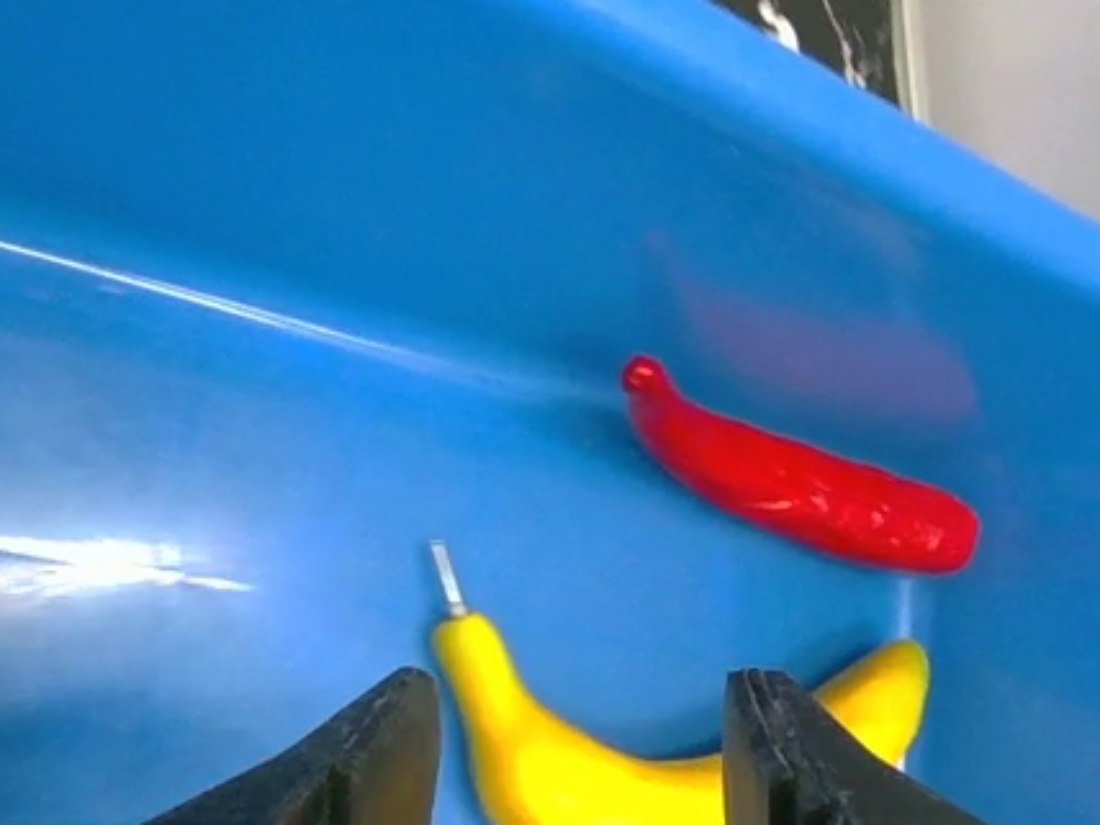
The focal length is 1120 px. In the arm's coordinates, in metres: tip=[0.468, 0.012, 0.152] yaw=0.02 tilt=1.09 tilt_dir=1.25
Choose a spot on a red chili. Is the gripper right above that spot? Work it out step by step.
Red chili: pixel (839, 505)
Spot straight below the gripper: (283, 687)
Gap right in the image: about 0.156 m
Gap up in the image: about 0.054 m
Image right, in the arm's axes = (cos(yaw), sin(yaw)) = (cos(0.02), sin(0.02)) = (1.000, 0.020)
Image up, in the arm's axes = (-sin(yaw), cos(yaw)) = (-0.020, 1.000)
Move = gap right * image right + gap up * image up = 0.156 * (1.000, 0.020) + 0.054 * (-0.020, 1.000) = (0.155, 0.057) m
Goal = tip + move = (0.468, 0.012) + (0.155, 0.057) = (0.623, 0.069) m
Length of the move = sqrt(0.155^2 + 0.057^2) = 0.165 m
Lined up (within 0.02 m)? 0.165 >= 0.02, so no
